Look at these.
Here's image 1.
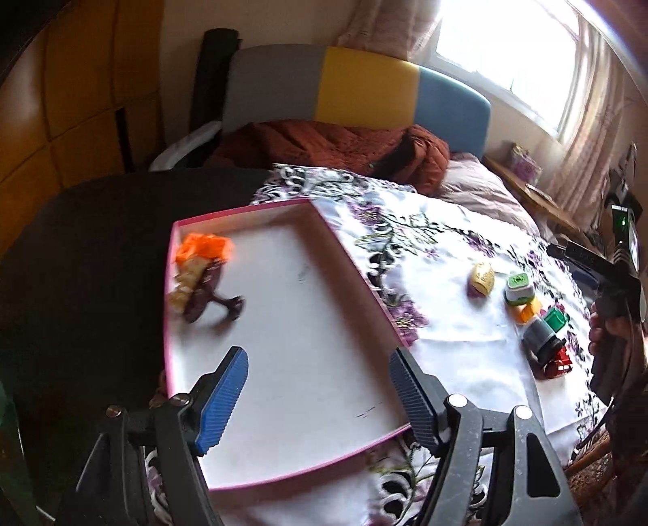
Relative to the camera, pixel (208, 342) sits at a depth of 21.0 centimetres.
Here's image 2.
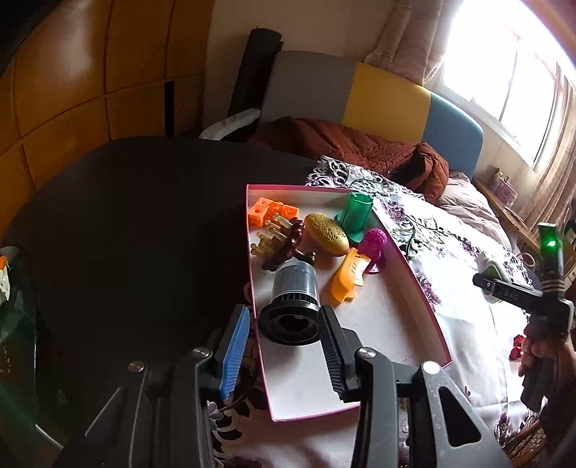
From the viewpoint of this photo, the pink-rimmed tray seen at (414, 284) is 23.2 centimetres away.
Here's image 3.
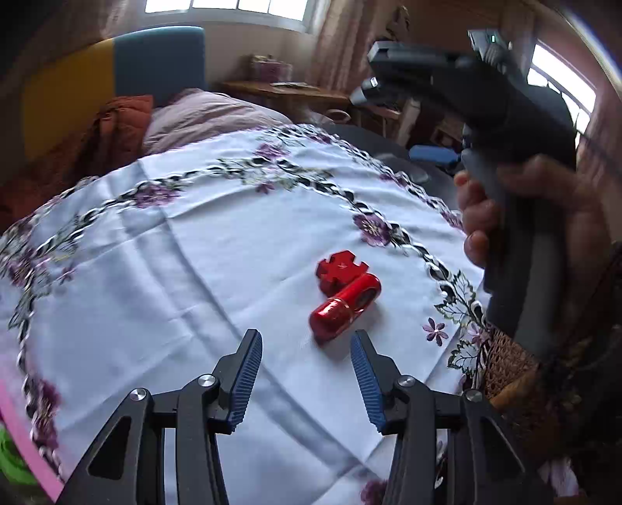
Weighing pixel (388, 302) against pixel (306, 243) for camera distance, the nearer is pixel (388, 302).
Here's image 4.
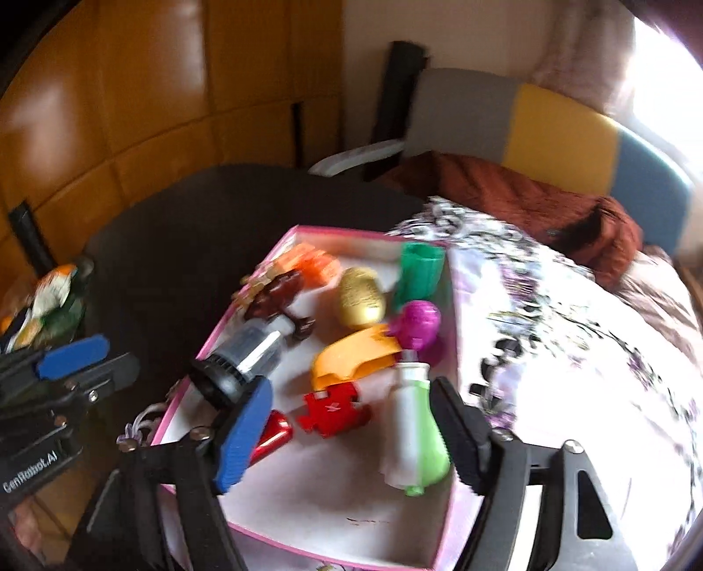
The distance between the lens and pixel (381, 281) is 28.3 centimetres.
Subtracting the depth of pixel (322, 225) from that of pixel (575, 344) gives -15.7 centimetres.
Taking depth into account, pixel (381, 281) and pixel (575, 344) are 23.8 centimetres apart.
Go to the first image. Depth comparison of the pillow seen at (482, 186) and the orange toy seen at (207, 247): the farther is the pillow.
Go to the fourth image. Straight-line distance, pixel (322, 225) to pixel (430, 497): 35.4 centimetres.
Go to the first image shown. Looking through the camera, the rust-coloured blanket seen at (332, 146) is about 68.7 centimetres away.
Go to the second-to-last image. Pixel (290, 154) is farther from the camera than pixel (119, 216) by 16.5 centimetres.
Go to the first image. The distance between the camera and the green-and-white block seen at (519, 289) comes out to 28.4 centimetres.
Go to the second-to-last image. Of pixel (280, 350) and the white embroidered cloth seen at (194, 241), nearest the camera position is pixel (280, 350).
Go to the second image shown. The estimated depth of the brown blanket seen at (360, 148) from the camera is 72.1 centimetres.
